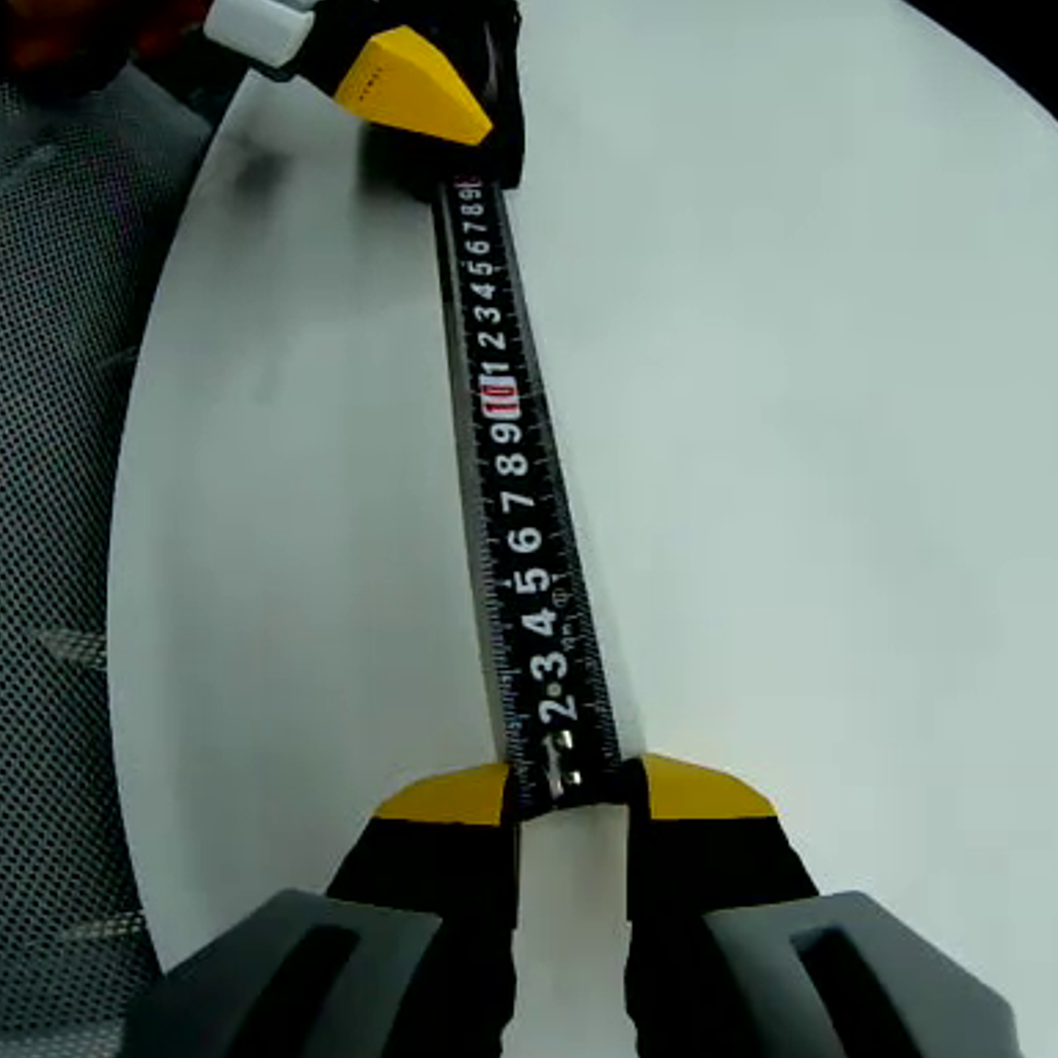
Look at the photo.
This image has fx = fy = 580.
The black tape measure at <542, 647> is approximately 22mm in width.
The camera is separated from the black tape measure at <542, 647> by 116mm.
